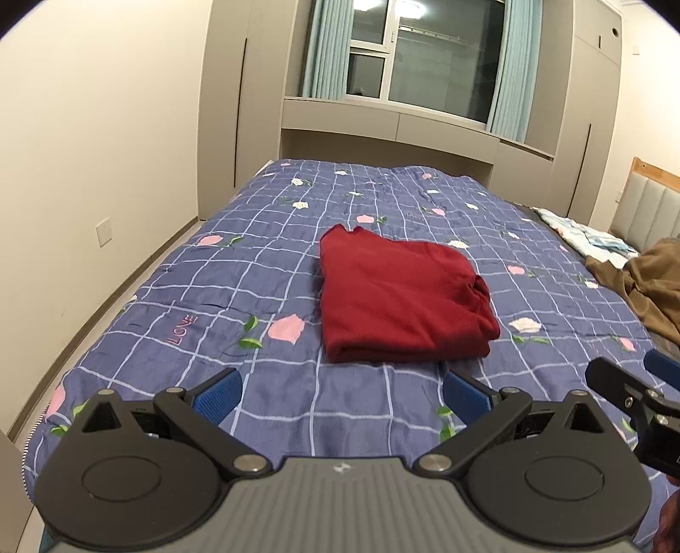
I'd like to know the distance between the blue checked bedspread at x=255, y=255 and the red garment at x=404, y=298. Answer in a sentence.
The straight-line distance between the blue checked bedspread at x=255, y=255 and the red garment at x=404, y=298 is 0.25m.

Tell me how far it is between the spot at pixel x=485, y=111 and the spot at pixel x=513, y=225. Reply in plain English.
Straight-line distance, the spot at pixel x=485, y=111 to the spot at pixel x=513, y=225: 1.93m.

Please identify which of the blue checked bedspread at x=255, y=255 and the red garment at x=404, y=298 is nearest the camera. Answer in a sentence.
Of the blue checked bedspread at x=255, y=255 and the red garment at x=404, y=298, nearest the camera position is the red garment.

farther from camera: the spot at pixel x=426, y=99 or the spot at pixel x=371, y=142? Answer in a sentence.
Comparing the spot at pixel x=426, y=99 with the spot at pixel x=371, y=142, the object at greater depth is the spot at pixel x=426, y=99.

